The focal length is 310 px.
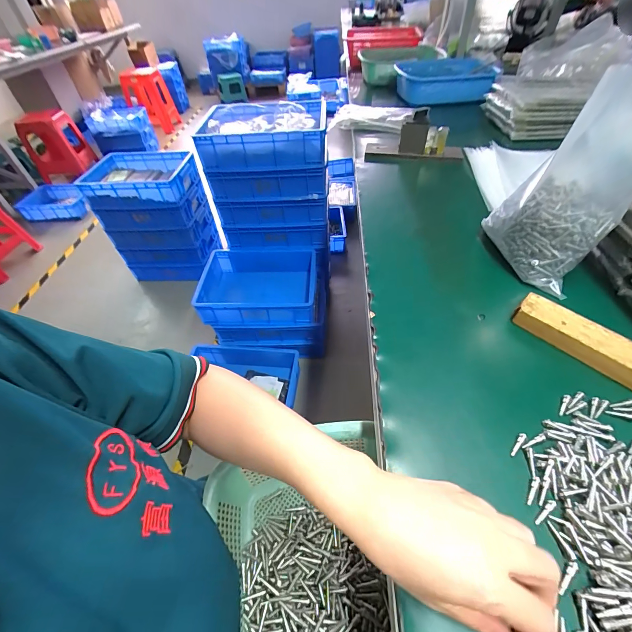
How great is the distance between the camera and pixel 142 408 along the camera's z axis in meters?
0.231

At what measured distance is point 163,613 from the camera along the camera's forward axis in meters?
0.159

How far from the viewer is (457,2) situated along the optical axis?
3.615 feet

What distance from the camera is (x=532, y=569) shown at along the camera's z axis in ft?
0.616

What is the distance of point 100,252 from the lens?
1.835m

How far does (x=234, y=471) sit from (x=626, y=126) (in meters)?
0.612

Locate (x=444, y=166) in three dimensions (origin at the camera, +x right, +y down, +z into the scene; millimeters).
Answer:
(270, -315, 651)

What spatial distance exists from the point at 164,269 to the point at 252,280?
547mm

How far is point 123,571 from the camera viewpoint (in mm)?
156

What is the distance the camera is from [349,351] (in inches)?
49.39

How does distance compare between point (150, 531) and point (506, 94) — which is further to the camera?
point (506, 94)

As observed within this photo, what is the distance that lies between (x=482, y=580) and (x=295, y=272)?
44.94 inches

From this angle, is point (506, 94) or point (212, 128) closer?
point (506, 94)

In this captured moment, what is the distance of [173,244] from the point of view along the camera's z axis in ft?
4.609

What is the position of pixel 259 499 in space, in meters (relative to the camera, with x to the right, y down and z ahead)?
(-0.068, 0.225, 0.378)

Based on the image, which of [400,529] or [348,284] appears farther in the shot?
[348,284]

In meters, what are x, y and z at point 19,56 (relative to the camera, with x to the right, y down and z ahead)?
(-1.752, -1.533, 1.830)

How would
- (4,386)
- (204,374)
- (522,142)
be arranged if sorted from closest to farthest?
1. (4,386)
2. (204,374)
3. (522,142)

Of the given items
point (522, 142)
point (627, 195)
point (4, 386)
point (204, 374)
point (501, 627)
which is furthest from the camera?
point (522, 142)

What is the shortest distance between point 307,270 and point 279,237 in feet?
0.551

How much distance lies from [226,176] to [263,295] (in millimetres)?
427

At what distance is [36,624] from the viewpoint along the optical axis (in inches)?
4.95

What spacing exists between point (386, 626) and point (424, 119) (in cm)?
78.5
